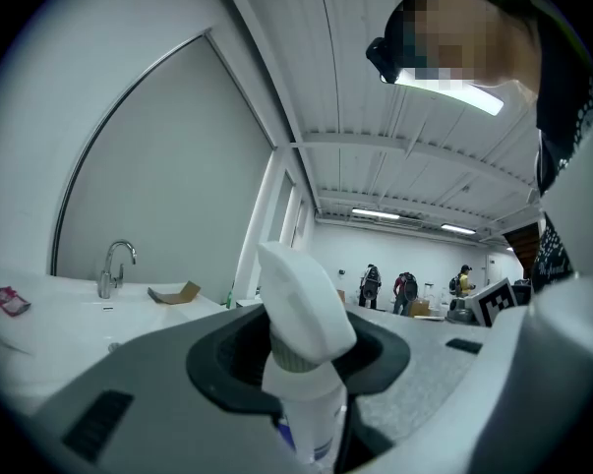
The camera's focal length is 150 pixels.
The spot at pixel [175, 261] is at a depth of 0.87 m.
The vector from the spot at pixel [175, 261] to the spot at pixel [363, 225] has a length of 4.11 m.
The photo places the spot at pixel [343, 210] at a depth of 3.87 m.
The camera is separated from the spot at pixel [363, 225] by 3.92 m.
